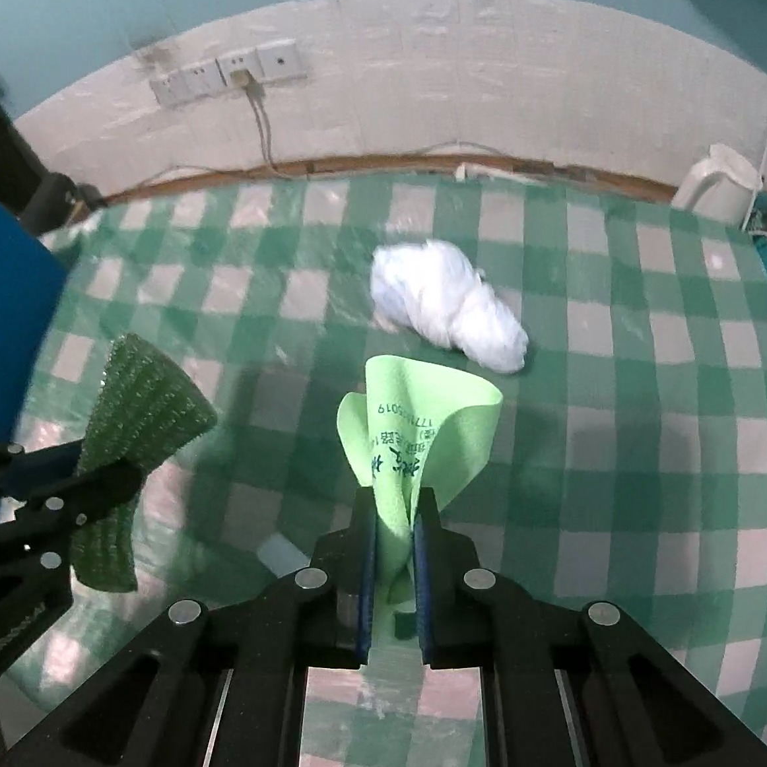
Q1. With the gripper at the image centre, which of its sides is less likely to bump the white kettle, left or right?
A: left B: right
A1. A

Q2. Would the white kettle appear on the left or right if this photo were shown mirrored?
A: right B: left
A2. B

